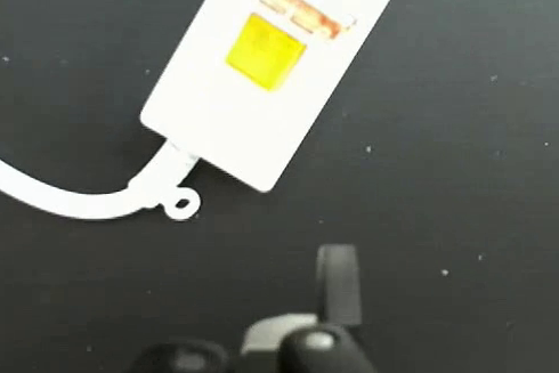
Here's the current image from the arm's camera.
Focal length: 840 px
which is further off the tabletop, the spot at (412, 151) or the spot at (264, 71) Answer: The spot at (264, 71)
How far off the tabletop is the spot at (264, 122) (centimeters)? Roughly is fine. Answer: Around 3 centimeters
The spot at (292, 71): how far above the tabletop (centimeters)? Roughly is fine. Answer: Around 3 centimeters
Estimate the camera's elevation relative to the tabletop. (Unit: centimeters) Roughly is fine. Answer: Around 31 centimeters
